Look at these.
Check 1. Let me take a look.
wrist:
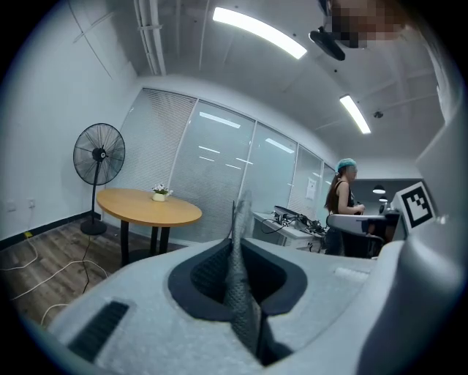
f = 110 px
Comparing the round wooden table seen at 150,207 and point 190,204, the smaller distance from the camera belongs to the round wooden table seen at 150,207.
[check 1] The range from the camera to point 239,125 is 1.78m.
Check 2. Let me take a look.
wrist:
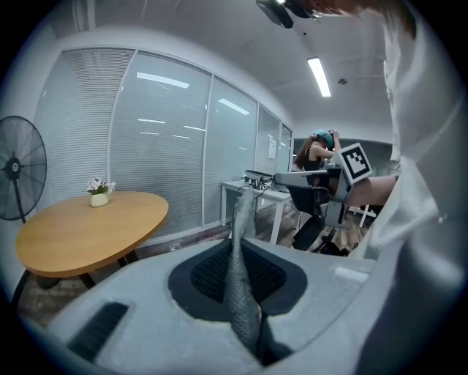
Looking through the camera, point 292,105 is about 3.14m away.
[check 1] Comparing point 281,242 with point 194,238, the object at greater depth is point 281,242.
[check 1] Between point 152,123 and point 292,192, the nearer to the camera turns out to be point 152,123.
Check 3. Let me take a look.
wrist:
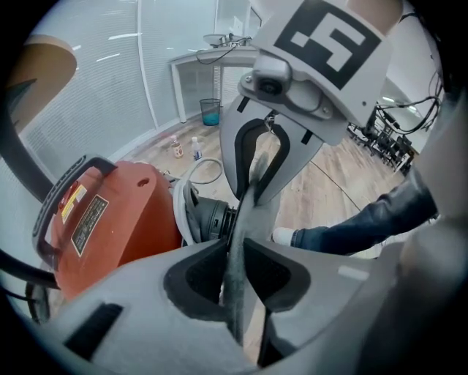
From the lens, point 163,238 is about 0.10m away.
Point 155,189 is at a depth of 0.10m.
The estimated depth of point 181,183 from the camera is 0.13m.
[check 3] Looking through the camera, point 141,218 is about 0.08m away.
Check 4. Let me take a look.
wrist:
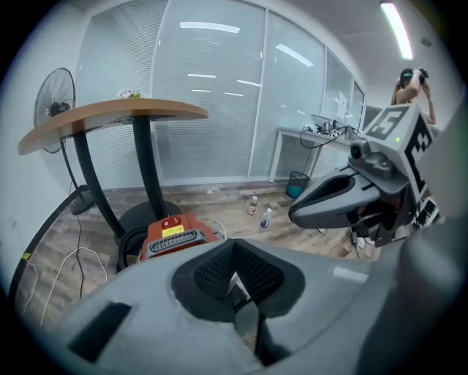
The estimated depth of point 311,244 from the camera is 0.69m.
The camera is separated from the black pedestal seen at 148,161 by 0.41m.
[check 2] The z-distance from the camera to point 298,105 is 3.11m.
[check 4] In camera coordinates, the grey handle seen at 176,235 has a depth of 0.21m.
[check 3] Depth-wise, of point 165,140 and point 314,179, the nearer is point 314,179.
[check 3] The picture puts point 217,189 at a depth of 0.62m.
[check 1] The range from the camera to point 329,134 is 2.67m.
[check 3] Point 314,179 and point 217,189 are 0.73m apart.
